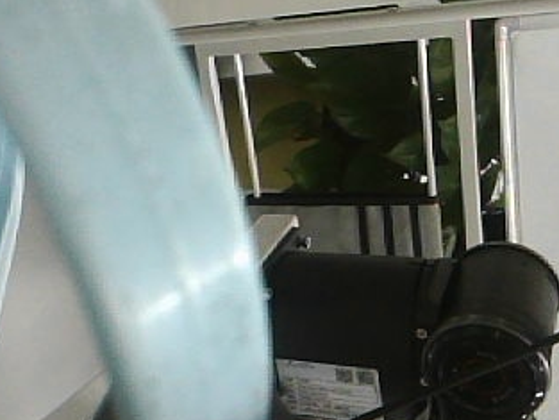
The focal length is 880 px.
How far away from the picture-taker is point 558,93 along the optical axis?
108.8cm

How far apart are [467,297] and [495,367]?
0.126 feet

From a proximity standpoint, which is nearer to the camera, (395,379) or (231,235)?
(231,235)

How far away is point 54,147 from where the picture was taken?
0.070 metres

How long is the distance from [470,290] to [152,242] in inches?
16.82

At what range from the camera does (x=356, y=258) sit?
0.508 m

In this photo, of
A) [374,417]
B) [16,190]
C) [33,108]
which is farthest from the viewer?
[374,417]

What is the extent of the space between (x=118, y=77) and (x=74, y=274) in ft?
0.055

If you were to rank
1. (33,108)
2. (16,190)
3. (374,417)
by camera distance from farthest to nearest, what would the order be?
1. (374,417)
2. (16,190)
3. (33,108)

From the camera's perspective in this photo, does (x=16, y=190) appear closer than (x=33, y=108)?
No

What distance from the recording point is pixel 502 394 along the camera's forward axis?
476 millimetres

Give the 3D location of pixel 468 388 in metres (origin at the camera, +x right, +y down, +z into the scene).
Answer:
(0.098, 0.094, 0.480)

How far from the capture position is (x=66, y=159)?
70 millimetres

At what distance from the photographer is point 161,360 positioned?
0.076 m

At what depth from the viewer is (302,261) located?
51.4 centimetres

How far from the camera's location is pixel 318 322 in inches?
19.66

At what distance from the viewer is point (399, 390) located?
498 mm

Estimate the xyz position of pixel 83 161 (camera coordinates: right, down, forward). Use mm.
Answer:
(-16, -4, 71)

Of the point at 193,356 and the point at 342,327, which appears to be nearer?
the point at 193,356

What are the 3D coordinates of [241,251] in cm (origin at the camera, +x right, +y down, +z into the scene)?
(-0.3, 0.4, 7.9)
